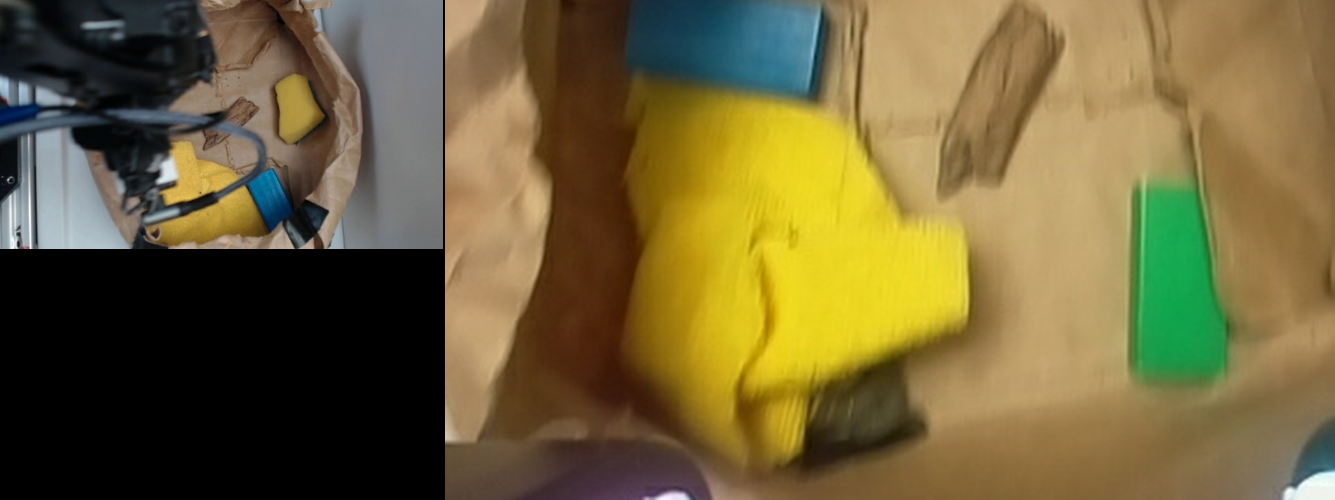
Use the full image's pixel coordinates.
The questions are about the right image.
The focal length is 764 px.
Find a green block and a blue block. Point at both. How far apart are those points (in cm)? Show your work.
Green block: pixel (1177, 277), depth ≈ 24.3 cm
Blue block: pixel (727, 37), depth ≈ 24.3 cm
Offset across the image ≈ 16.3 cm
Depth offset = 24.3 - 24.3 = 0.0 cm
Total distance = √(offset across the image² + depth offset²) = √(16.3² + 0.0²) = 16.3 cm
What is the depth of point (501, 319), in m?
0.141
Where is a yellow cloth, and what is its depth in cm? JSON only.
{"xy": [776, 268], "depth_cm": 22.1}
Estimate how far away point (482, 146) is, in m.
0.154
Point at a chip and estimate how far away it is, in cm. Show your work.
Pixel: (997, 93)
Opposite edges: (953, 195), (1040, 9)
Apparent size = √((1040 - 953)² + (195 - 9)²) = 205 px
True size ≈ 6.9 cm
Distance from the camera = focal length · true size / apparent size = 764 · 6.9 / 205 = 25.7 cm
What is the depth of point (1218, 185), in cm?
24.7
